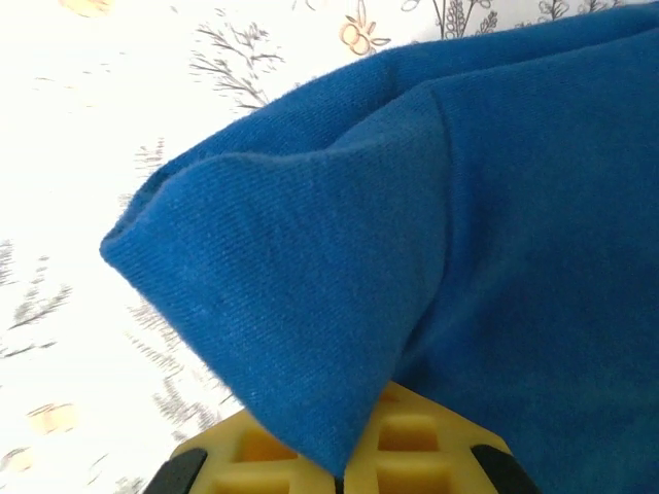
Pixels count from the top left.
In the comparison between the surface at [298, 132] and the surface at [132, 326], the closer to the camera is the surface at [298, 132].
The blue t-shirt @ [412, 206] lies at roughly 78 mm from the camera.
From the lens, the surface at [411, 65] is about 99 mm away.
Relative to the camera, the surface at [388, 398] sits at a depth of 79 mm.
The real-world distance between the surface at [411, 278] and the surface at [132, 326] is approximately 90 mm.
